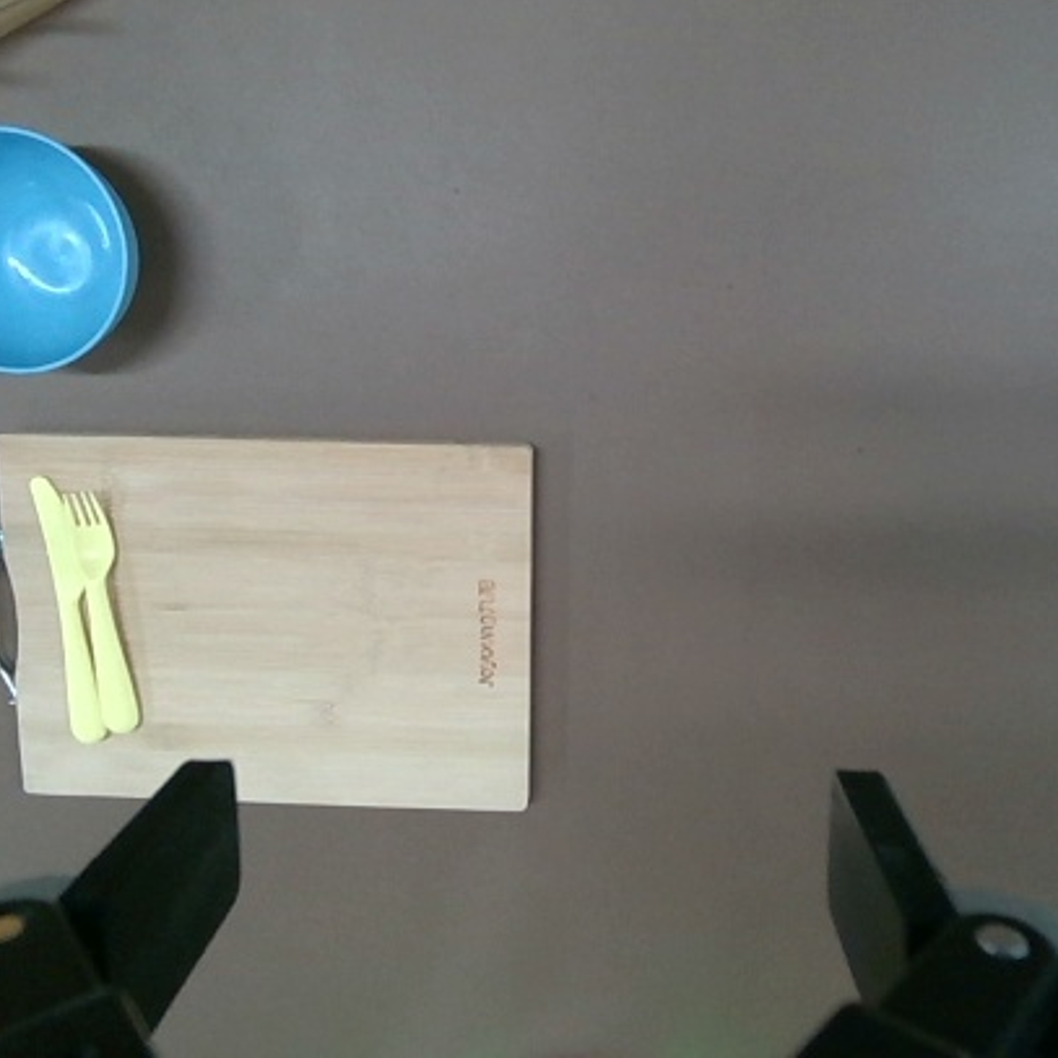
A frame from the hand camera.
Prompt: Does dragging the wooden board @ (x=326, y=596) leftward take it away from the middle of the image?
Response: yes

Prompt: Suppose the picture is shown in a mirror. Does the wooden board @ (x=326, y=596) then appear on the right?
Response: yes

